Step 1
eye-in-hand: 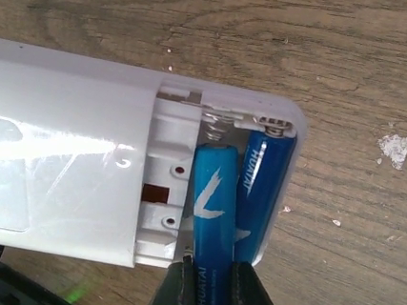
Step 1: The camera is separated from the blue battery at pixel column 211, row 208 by 8.6 cm.
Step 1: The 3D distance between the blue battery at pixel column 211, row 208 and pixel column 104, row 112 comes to 3.2 cm.
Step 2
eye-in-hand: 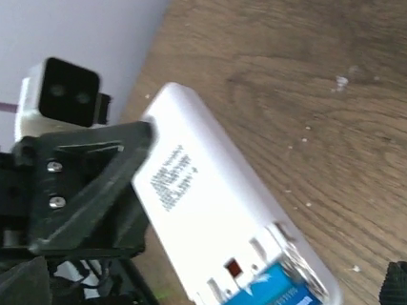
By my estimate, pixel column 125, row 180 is 18.8 cm from the camera.
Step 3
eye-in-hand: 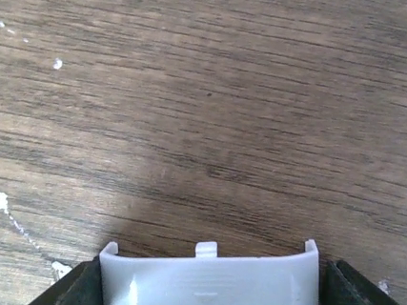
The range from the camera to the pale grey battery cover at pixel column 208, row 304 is 8.4 cm.
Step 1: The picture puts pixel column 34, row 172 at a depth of 8.6 cm.
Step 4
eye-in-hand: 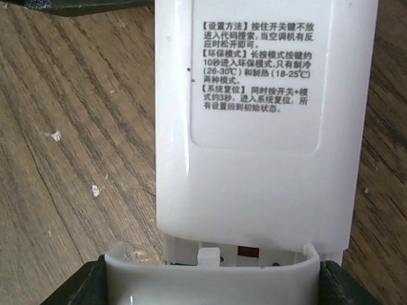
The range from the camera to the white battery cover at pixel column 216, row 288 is 8.2 cm.
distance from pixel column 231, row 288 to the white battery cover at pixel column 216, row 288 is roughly 0.3 cm
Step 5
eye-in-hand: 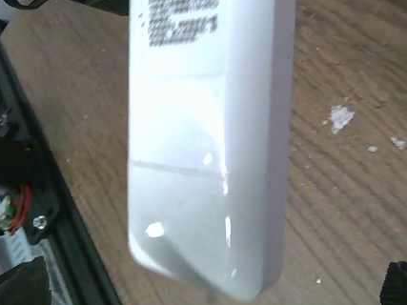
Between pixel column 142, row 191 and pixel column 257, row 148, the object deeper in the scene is pixel column 142, row 191.
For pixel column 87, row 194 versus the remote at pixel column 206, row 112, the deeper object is pixel column 87, row 194.
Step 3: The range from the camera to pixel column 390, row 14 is 8.7 cm.
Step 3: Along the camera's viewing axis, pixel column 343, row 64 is 9.0 cm out.
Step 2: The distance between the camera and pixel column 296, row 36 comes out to 38.3 cm.
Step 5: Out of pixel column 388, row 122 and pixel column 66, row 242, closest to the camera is pixel column 388, row 122.
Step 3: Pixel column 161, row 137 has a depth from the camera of 9.7 cm.
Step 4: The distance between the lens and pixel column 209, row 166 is 9.4 cm.
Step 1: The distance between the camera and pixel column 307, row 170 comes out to 23.1 cm.
